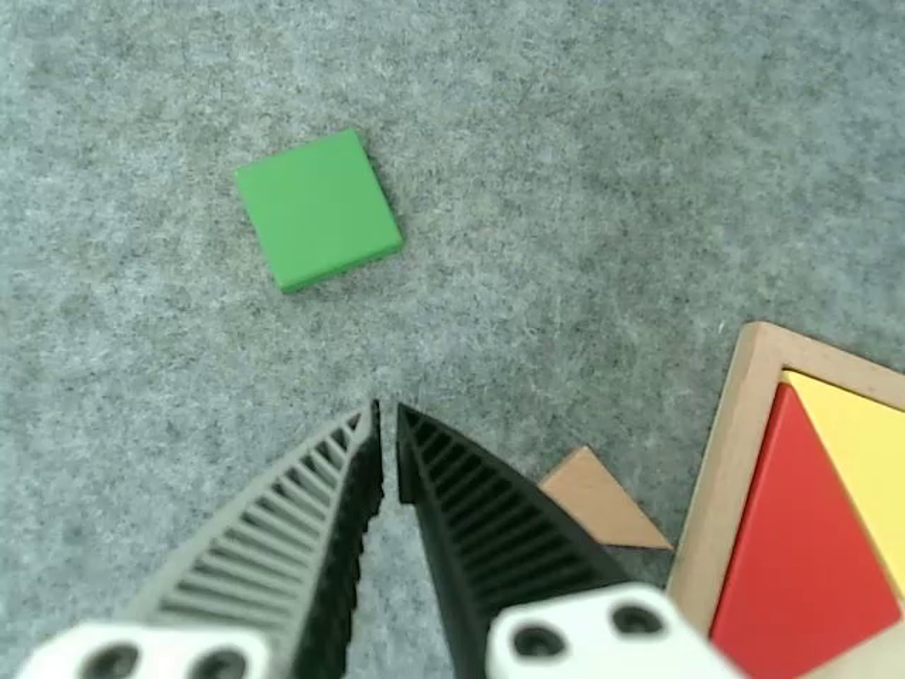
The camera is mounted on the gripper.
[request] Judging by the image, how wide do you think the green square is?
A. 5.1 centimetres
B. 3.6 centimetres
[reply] B.
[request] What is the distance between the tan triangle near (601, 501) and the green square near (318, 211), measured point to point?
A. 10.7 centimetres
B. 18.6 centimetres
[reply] A.
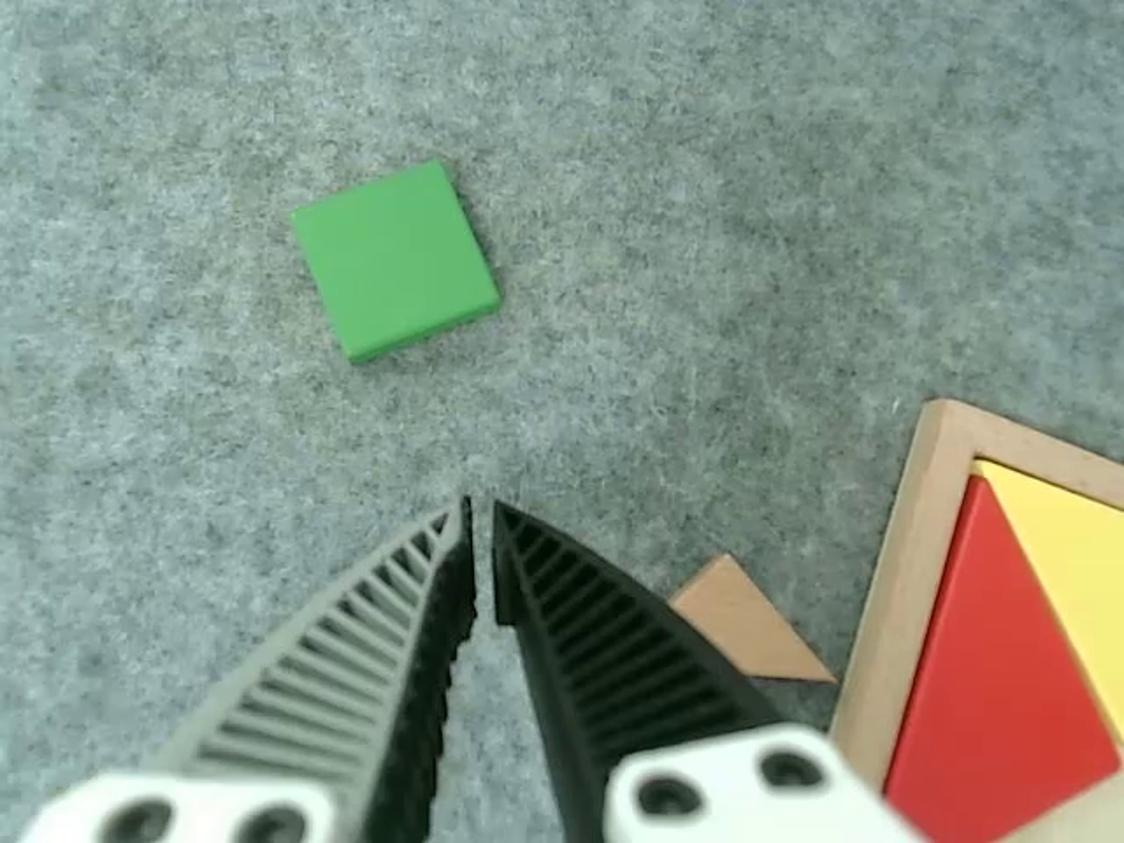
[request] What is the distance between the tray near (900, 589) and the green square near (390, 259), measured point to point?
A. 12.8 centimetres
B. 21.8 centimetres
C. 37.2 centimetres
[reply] A.
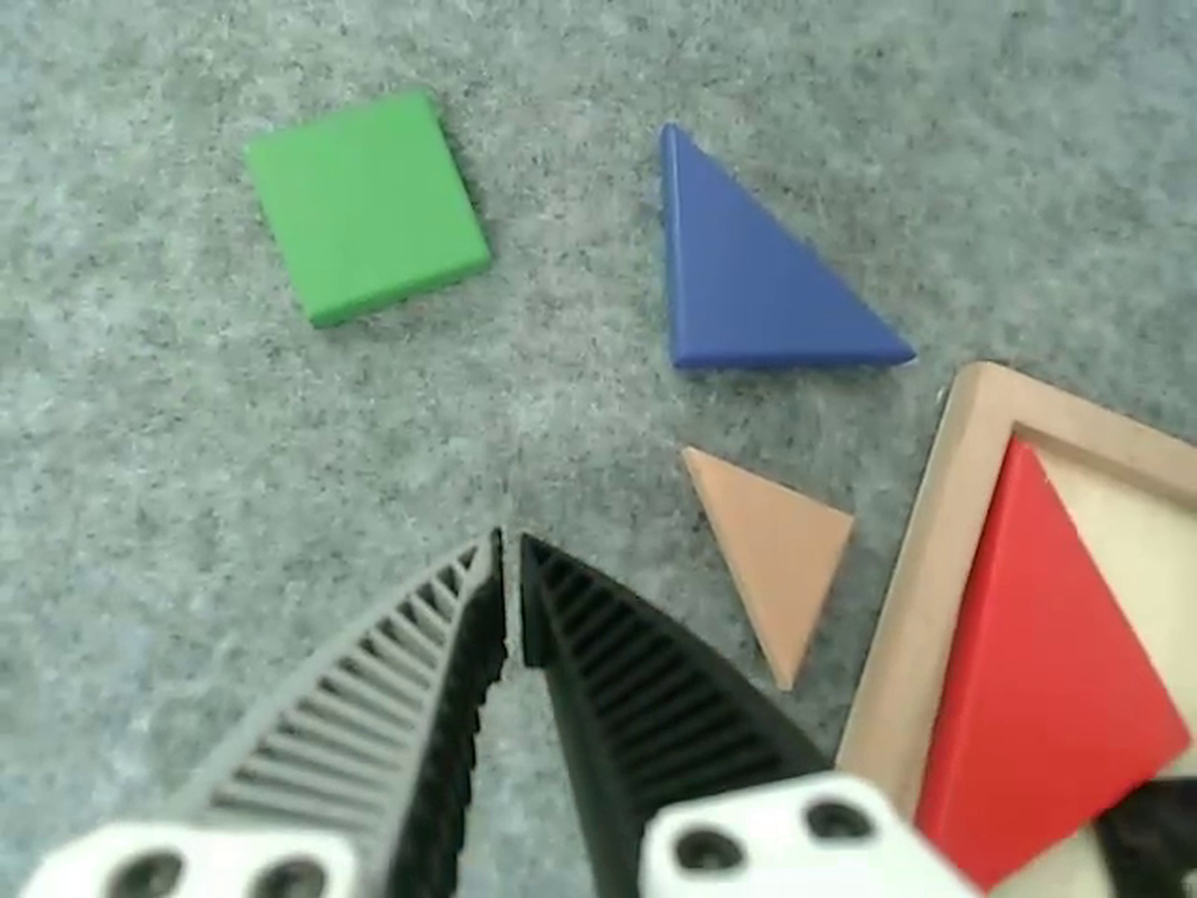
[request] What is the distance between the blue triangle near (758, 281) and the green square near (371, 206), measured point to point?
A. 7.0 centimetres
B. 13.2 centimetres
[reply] A.
